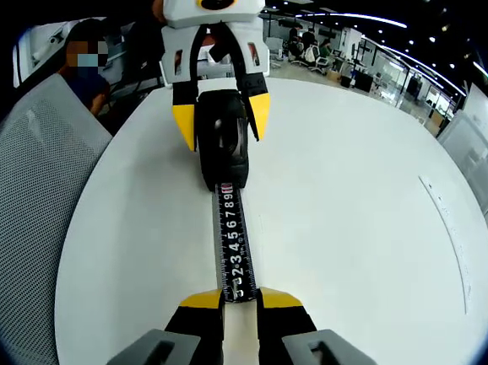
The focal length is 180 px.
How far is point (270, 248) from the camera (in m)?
0.15
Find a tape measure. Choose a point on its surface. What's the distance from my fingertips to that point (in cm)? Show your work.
Where the fingertips would meet: at (240, 288), depth ≈ 12.5 cm
Tape measure: at (239, 286), depth ≈ 11.3 cm
Forward = object depth − fingertip depth = 11.3 − 12.5 = -1.2 cm
Right of the fingertips ≈ -0.1 cm
Down from the fingertips ≈ -0.8 cm
Total distance = √(forward² + right² + down²) = √((-1.2)² + (-0.1)² + (-0.8)²) = 1.4 cm
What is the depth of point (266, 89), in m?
0.14
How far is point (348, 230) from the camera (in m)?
0.15
